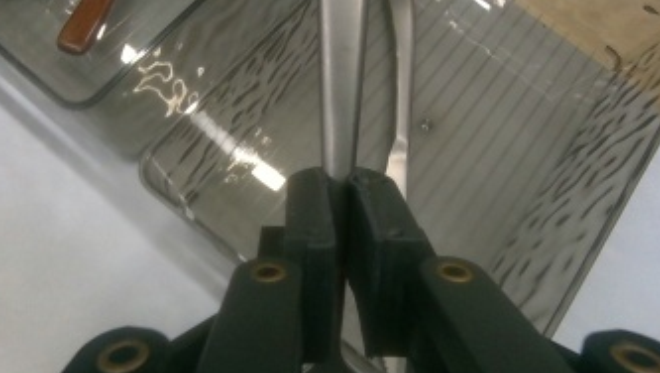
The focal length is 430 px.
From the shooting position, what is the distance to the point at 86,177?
22.2 centimetres

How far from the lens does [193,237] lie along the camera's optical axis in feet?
0.733

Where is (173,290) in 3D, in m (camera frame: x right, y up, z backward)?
(-0.080, -0.053, -0.216)

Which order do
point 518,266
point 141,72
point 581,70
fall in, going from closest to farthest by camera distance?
point 141,72 < point 518,266 < point 581,70

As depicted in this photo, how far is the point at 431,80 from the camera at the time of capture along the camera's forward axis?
0.869 feet

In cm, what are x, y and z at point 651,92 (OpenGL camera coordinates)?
(15.9, 4.7, -22.4)

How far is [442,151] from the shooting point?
255mm

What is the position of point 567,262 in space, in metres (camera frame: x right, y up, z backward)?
(0.095, -0.030, -0.180)

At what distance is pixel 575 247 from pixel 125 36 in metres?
0.254

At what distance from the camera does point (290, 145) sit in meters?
0.242

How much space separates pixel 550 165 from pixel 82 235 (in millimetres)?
265

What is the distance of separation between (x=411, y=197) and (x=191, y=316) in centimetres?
13.3

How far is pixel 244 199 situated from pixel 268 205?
13 mm

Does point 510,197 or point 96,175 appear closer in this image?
point 96,175

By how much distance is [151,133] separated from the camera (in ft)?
0.700

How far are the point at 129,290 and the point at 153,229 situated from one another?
1.29 inches

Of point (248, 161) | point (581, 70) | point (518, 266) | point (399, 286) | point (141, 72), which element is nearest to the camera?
point (399, 286)

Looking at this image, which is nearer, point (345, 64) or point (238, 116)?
point (345, 64)

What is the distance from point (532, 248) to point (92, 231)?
0.221 metres

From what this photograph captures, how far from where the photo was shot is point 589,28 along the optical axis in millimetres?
287

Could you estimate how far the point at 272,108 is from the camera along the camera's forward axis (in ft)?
0.801

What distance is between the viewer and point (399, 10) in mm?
260
